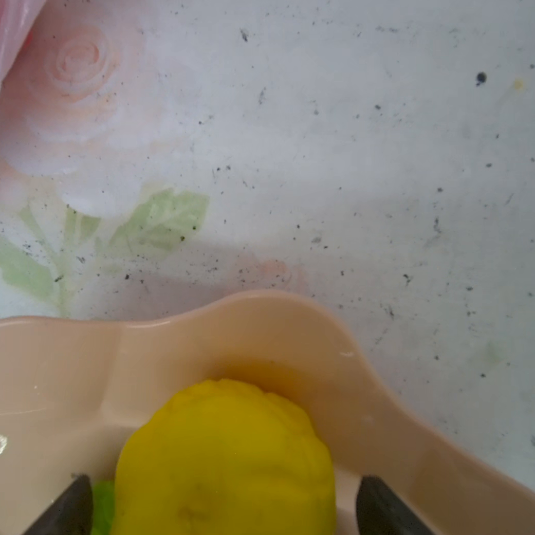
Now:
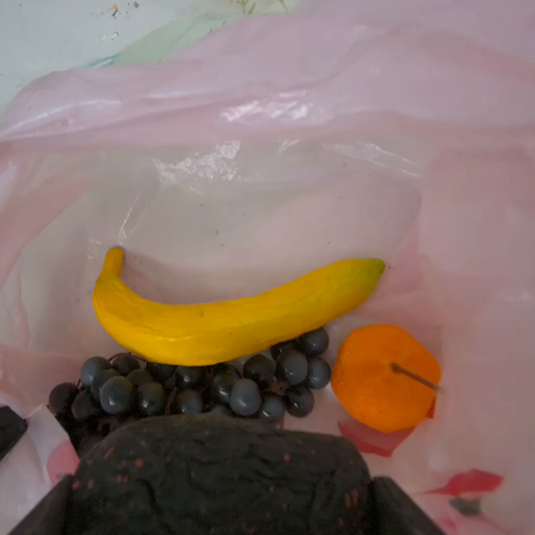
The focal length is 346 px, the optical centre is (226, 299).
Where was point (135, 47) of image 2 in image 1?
out of view
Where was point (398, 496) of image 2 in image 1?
on the gripper
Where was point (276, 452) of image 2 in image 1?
moved
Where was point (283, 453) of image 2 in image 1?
moved
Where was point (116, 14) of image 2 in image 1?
out of view
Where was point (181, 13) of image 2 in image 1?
out of view
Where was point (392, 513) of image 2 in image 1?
on the gripper
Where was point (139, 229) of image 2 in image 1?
out of view
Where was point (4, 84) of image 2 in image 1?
out of view
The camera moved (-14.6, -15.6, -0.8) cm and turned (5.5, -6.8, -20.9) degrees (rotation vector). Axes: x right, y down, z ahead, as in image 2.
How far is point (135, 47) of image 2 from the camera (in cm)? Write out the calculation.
Match in image 1: out of view, so can't triangulate
Depth by eye ≈ 29.5 cm
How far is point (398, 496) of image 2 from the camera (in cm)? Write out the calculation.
Match in image 1: it moves with the camera, so can't triangulate
Depth by eye ≈ 8.2 cm
